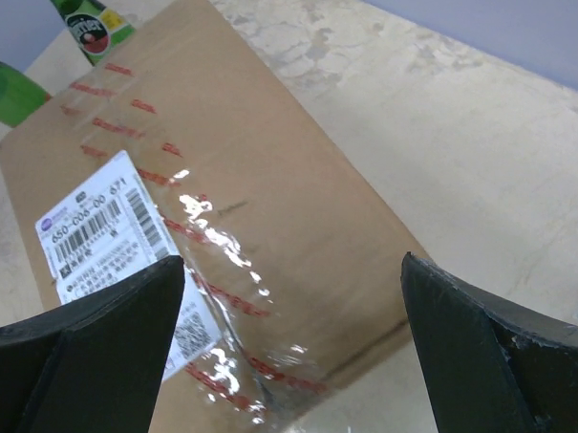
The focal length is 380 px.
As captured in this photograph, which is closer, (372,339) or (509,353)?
(509,353)

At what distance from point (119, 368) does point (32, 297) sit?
44.8 centimetres

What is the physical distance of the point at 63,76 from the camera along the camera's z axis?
1.842ft

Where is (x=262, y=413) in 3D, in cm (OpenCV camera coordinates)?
(-1.1, 8.3, 15.7)

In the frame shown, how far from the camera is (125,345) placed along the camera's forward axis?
0.320 feet

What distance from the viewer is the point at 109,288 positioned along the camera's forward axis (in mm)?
106

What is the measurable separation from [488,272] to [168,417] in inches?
10.98

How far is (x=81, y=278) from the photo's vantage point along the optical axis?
20.8cm

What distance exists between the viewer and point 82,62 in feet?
1.835

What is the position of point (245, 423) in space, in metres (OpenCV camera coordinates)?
(-0.019, 0.088, 0.158)

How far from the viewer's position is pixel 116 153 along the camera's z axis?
226mm

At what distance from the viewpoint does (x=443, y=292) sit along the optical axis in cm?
10.8

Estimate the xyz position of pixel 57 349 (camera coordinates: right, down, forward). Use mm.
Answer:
(-43, 25, 70)

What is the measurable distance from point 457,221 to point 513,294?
3.06 inches

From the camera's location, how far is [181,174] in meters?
0.207

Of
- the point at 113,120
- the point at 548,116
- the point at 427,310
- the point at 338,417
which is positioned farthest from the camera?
the point at 548,116

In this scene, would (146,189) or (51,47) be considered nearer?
(146,189)

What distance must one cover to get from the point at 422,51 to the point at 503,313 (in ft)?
1.290

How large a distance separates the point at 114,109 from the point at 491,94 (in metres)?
0.347

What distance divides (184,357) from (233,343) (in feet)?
0.086

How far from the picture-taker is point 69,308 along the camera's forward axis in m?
0.091

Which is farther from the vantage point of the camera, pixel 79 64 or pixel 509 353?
pixel 79 64

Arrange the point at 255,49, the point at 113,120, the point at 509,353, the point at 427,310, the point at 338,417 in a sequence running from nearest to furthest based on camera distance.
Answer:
the point at 509,353 < the point at 427,310 < the point at 113,120 < the point at 338,417 < the point at 255,49
